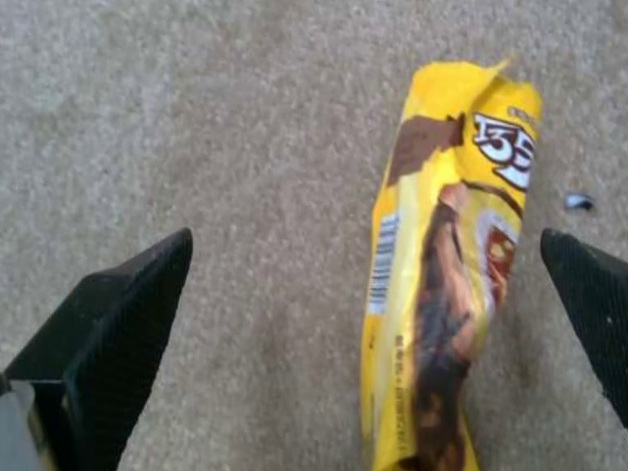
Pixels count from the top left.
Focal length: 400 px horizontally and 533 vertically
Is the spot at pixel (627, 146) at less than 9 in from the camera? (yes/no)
Yes.
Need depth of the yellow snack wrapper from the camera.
Roughly 4.9 in.
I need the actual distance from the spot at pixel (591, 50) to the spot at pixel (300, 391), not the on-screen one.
Roughly 7.1 in.
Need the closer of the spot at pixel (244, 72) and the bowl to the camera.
Not visible.
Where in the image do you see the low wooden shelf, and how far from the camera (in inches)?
Not in view.
